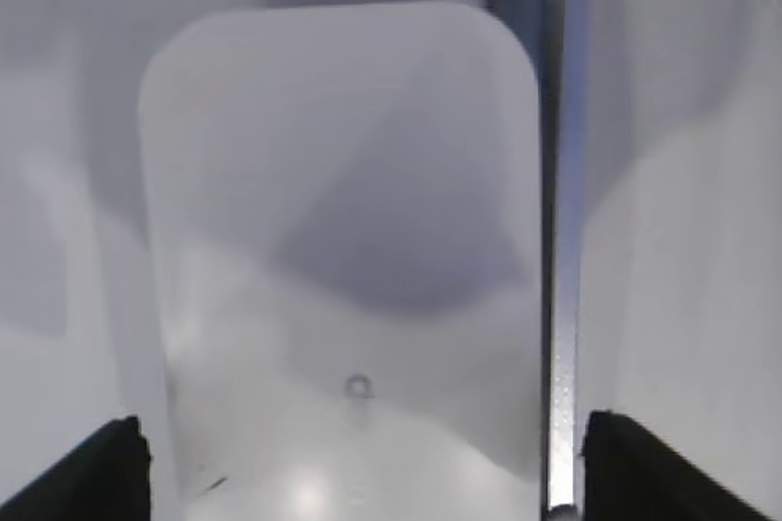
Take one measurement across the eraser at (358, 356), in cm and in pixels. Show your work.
Actual size ≈ 6.2 cm
Opposite edges: (168, 361), (539, 353)
Size in the image = sqrt((539 - 168)^2 + (361 - 353)^2) = 371 px
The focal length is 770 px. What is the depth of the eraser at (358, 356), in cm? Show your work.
Distance from the camera = focal length * actual size / size in the image = 770 * 6.2 / 371 = 12.9 cm
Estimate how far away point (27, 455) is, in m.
0.170
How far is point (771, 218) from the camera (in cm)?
16.9
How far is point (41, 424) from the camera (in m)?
0.168
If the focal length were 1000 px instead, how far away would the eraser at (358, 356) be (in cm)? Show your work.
Distance from the camera = focal length * actual size / size in the image = 1000 * 6.2 / 371 = 16.7 cm
